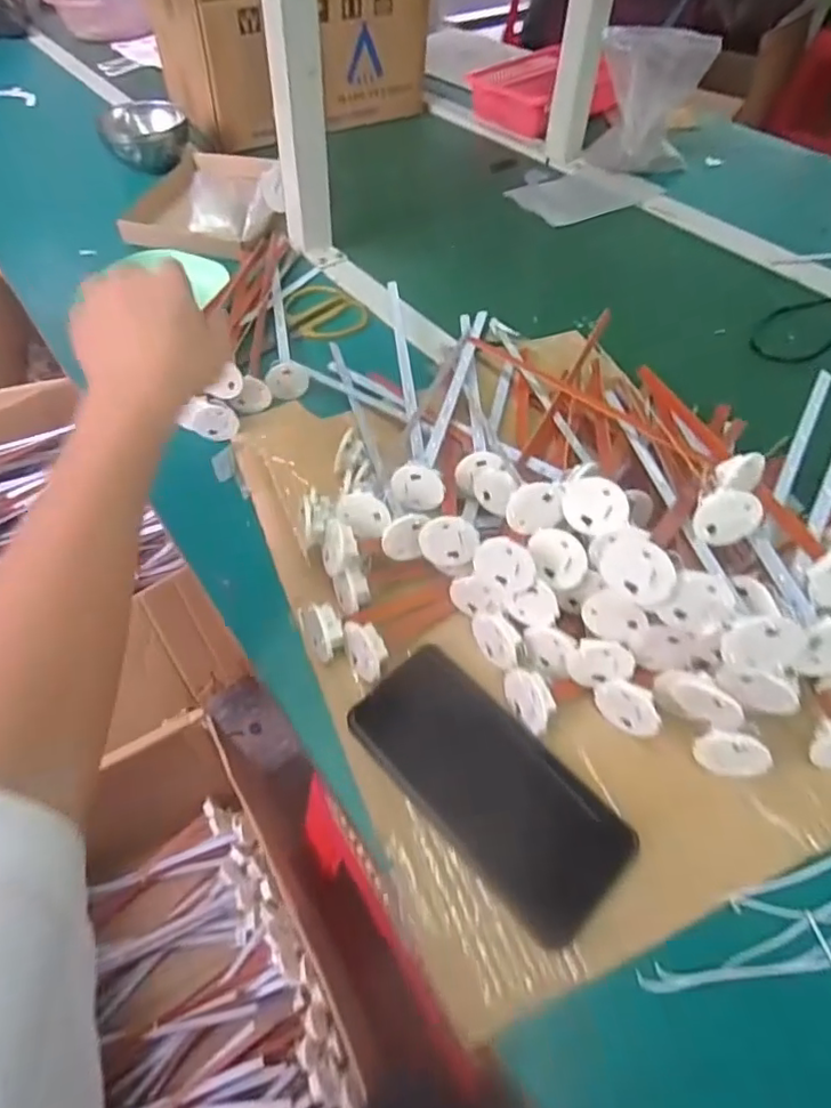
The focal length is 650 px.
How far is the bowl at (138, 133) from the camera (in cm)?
92.4
